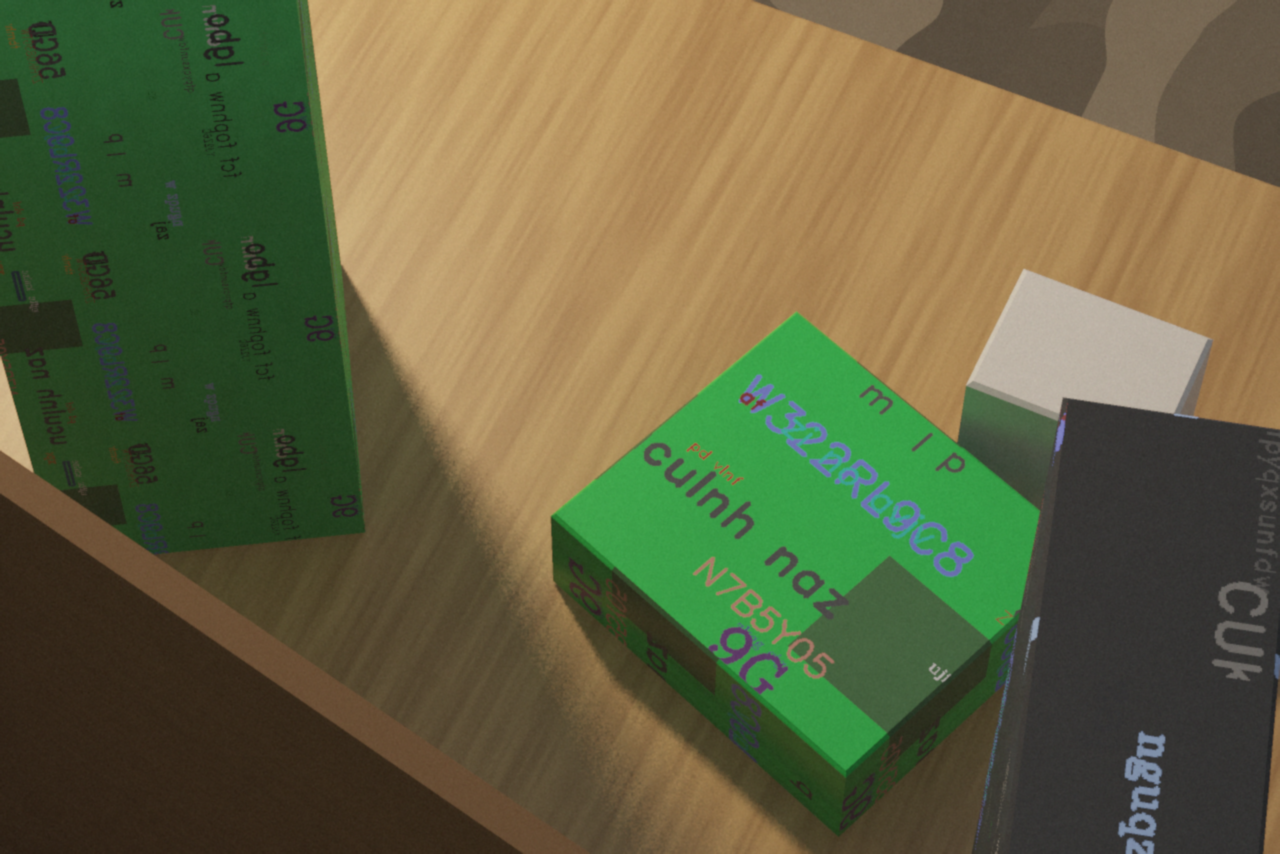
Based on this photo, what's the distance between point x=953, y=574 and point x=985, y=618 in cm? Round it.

1 cm

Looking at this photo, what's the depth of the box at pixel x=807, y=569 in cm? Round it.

66 cm

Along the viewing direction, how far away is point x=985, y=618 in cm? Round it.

65 cm

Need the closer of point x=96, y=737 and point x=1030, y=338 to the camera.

point x=96, y=737

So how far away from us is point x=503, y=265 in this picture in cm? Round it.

73 cm

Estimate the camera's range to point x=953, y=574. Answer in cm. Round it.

66 cm

